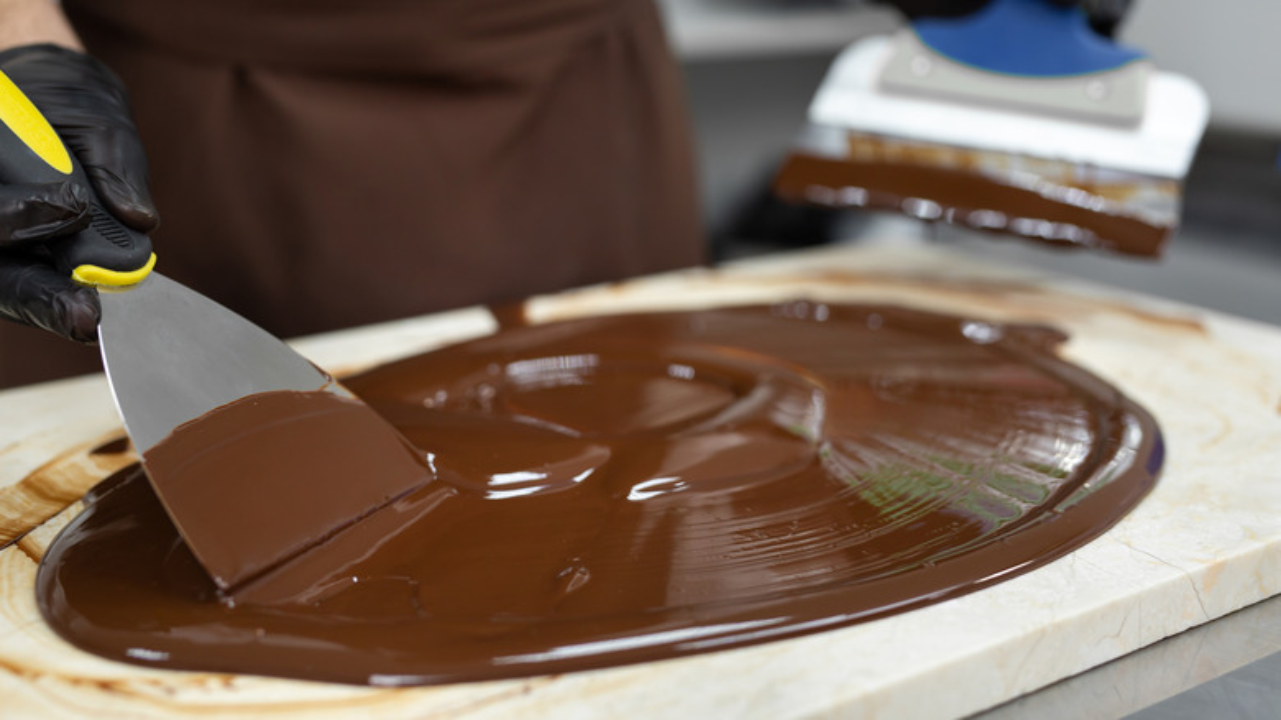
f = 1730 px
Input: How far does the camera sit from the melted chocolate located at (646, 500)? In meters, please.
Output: 0.663 meters
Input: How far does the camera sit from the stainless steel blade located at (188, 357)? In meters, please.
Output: 0.640 meters
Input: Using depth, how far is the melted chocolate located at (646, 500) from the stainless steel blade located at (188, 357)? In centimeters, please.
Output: 17.9 centimeters
